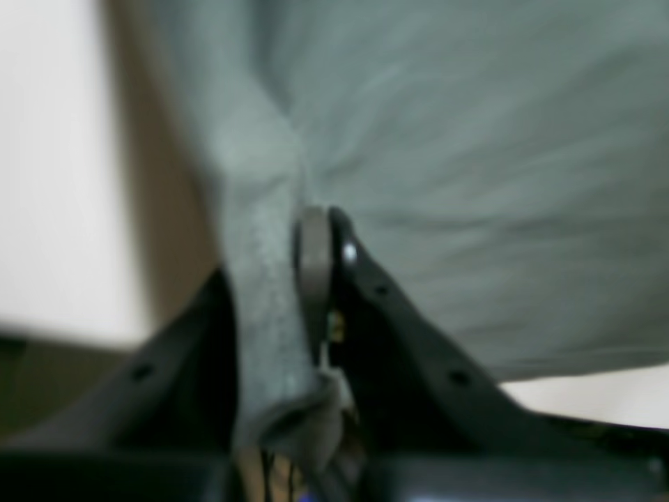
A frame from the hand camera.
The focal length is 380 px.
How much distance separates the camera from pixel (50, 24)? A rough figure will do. 11 centimeters
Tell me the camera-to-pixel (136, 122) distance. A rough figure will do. 12 centimeters
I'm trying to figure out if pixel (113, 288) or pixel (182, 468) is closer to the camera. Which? Pixel (182, 468)
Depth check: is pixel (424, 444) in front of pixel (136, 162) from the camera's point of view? Yep
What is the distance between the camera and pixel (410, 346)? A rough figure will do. 7 centimeters
